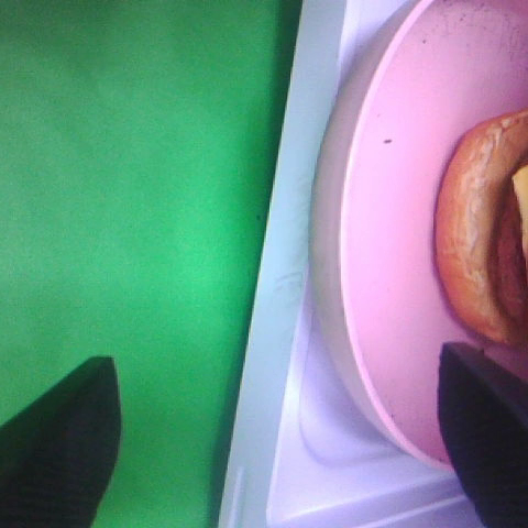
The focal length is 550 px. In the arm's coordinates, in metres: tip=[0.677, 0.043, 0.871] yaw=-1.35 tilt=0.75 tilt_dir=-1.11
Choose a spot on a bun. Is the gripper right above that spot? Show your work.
Bun: at (498, 145)
Spot straight below the gripper: (70, 287)
Offset right in the image ≈ 0.139 m
Offset up in the image ≈ 0.050 m
Image right, in the arm's axes = (cos(yaw), sin(yaw)) = (cos(-1.35), sin(-1.35)) = (0.219, -0.976)
Image up, in the arm's axes = (-sin(yaw), cos(yaw)) = (0.976, 0.219)
Move = offset right * image right + offset up * image up = 0.139 * (0.219, -0.976) + 0.050 * (0.976, 0.219) = (0.079, -0.125) m
Goal = tip + move = (0.677, 0.043) + (0.079, -0.125) = (0.756, -0.082) m
Distance to move = sqrt(0.079^2 + (-0.125)^2) = 0.148 m
Lined up (within 0.02 m)? 0.148 >= 0.02, so no
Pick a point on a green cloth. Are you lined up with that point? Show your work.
Green cloth: at (100, 134)
Spot straight below the gripper: (70, 287)
Offset right in the image ≈ 0.016 m
Offset up in the image ≈ 0.053 m
Image right, in the arm's axes = (cos(yaw), sin(yaw)) = (cos(-1.35), sin(-1.35)) = (0.219, -0.976)
Image up, in the arm's axes = (-sin(yaw), cos(yaw)) = (0.976, 0.219)
Move = offset right * image right + offset up * image up = 0.016 * (0.219, -0.976) + 0.053 * (0.976, 0.219) = (0.055, -0.004) m
Goal = tip + move = (0.677, 0.043) + (0.055, -0.004) = (0.732, 0.039) m
Distance to move = sqrt(0.055^2 + (-0.004)^2) = 0.055 m
Lined up (within 0.02 m)? 0.055 >= 0.02, so no
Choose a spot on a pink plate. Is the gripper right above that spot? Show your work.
Pink plate: at (450, 65)
Spot straight below the gripper: (70, 287)
Offset right in the image ≈ 0.134 m
Offset up in the image ≈ 0.082 m
Image right, in the arm's axes = (cos(yaw), sin(yaw)) = (cos(-1.35), sin(-1.35)) = (0.219, -0.976)
Image up, in the arm's axes = (-sin(yaw), cos(yaw)) = (0.976, 0.219)
Move = offset right * image right + offset up * image up = 0.134 * (0.219, -0.976) + 0.082 * (0.976, 0.219) = (0.109, -0.113) m
Goal = tip + move = (0.677, 0.043) + (0.109, -0.113) = (0.786, -0.070) m
Distance to move = sqrt(0.109^2 + (-0.113)^2) = 0.157 m
Lined up (within 0.02 m)? 0.157 >= 0.02, so no
